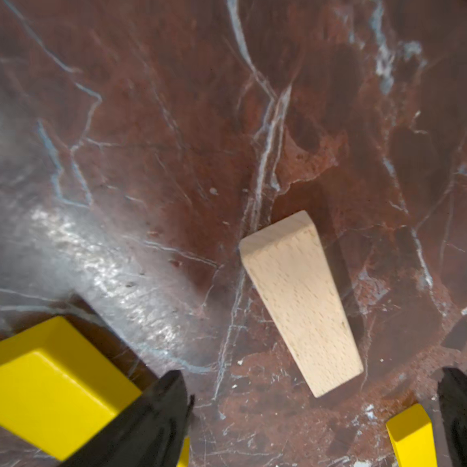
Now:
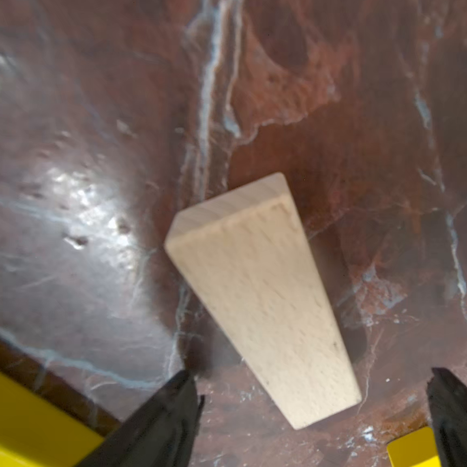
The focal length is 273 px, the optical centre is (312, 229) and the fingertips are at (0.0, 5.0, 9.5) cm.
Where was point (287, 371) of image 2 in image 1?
[310, 345]
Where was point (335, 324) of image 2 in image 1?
[343, 310]
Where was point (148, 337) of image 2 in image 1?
[211, 329]
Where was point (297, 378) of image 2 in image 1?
[317, 351]
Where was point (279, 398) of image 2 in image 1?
[305, 368]
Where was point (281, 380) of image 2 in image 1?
[307, 353]
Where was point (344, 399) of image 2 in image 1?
[350, 369]
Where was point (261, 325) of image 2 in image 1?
[295, 310]
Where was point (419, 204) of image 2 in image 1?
[392, 224]
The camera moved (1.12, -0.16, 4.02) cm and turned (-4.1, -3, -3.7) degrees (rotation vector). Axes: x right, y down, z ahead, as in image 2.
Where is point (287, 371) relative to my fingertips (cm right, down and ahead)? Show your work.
Same point in image 1: (310, 345)
Lens distortion: small
With the camera's turn undone = (310, 345) rotated by (4.1, 3, 3.7) degrees = (317, 323)
Parallax in y = 323 - 371 = -48 px
Pixels from centre = 323 - 229 = 94 px
Depth = (focal length · move down - pixels from centre · move ahead) / parallax = (273 · (-0.16) - 94 · 4.02) / (-48) = (-43.68 - 377.88) / (-48) = -421.56 / (-48) = 8.8 cm
Right of the camera ≈ -0.8 cm
Down from the camera ≈ 4.3 cm
Offset = (right, down, depth) - fingertips = (-0.8, 4.3, 8.8) - (0.0, 5.0, 9.5) = (-0.8, -0.7, -0.7) cm
Between the fingers? maybe
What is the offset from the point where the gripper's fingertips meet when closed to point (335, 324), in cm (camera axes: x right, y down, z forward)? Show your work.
Same point in image 1: (343, 310)
Lens distortion: small
With the camera's turn undone = (343, 310) rotated by (4.1, 3, 3.7) degrees = (352, 292)
Parallax in y = 292 - 324 = -32 px
Pixels from centre = 292 - 229 = 63 px
Depth = (focal length · move down - pixels from centre · move ahead) / parallax = (273 · (-0.16) - 63 · 4.02) / (-32) = (-43.68 - 253.26) / (-32) = -296.94 / (-32) = 9.3 cm
Right of the camera = (x - centre x) · depth / focal length = (335 - 312) · 9.3 / 273 = 0.8 cm
Down from the camera = (y - centre y) · depth / focal length = (324 - 229) · 9.3 / 273 = 3.2 cm
Offset = (right, down, depth) - fingertips = (0.8, 3.2, 9.3) - (0.0, 5.0, 9.5) = (0.8, -1.8, -0.2) cm
Between the fingers? no
